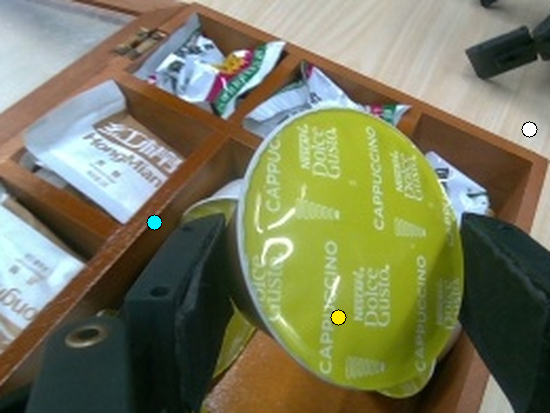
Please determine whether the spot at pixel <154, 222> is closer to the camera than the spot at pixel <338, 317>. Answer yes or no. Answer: no
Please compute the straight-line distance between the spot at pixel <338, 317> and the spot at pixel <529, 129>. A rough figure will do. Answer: Around 26 centimetres.
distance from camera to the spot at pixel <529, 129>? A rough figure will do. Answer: Depth: 28 centimetres.
